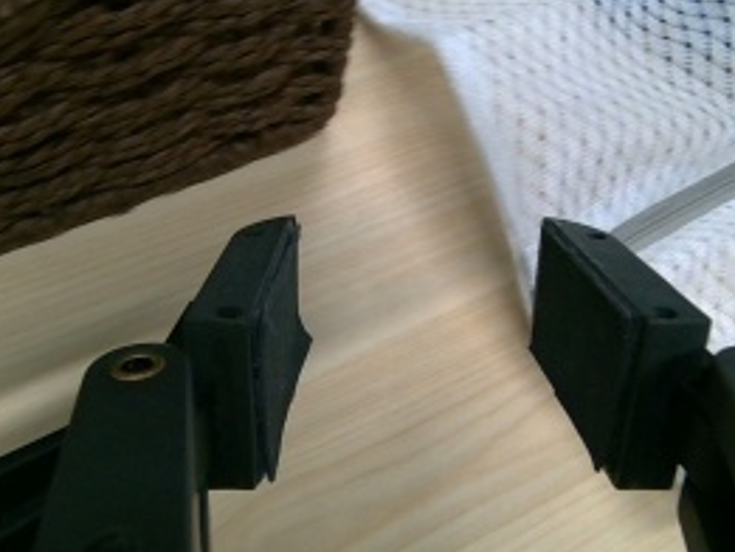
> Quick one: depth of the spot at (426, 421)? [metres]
I'd say 0.16 m.
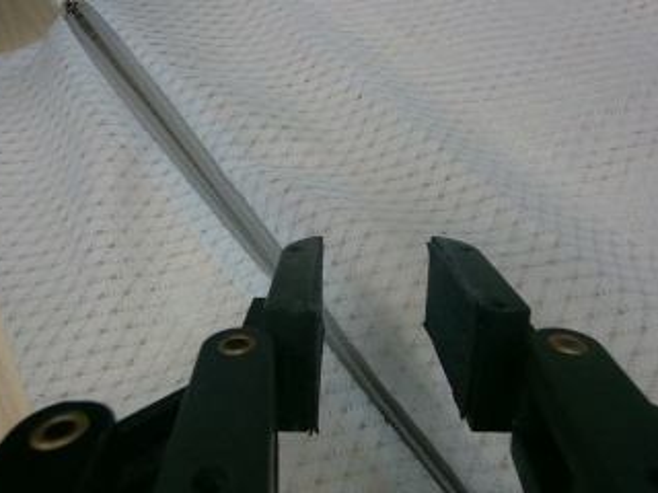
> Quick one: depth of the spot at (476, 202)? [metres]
I'd say 0.15 m.
